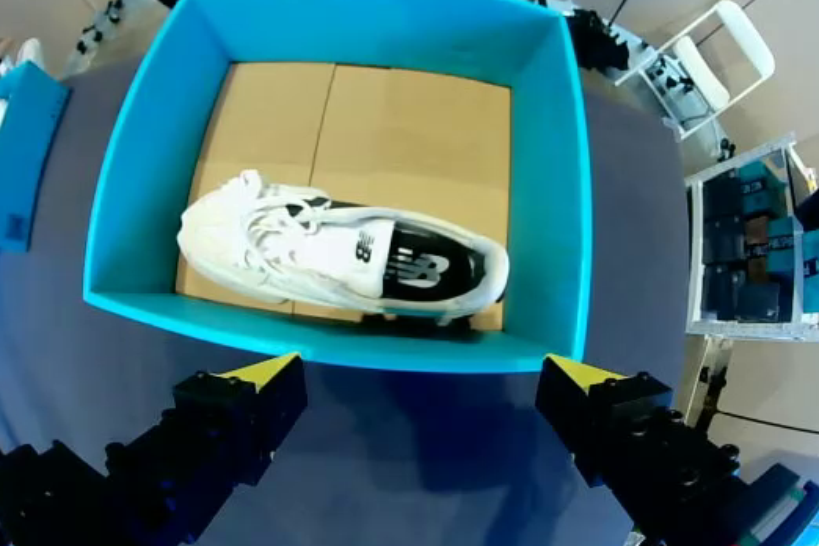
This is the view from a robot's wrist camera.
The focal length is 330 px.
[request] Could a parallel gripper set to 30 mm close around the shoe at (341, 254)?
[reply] no
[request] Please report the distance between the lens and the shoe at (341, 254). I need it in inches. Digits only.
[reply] 8.5
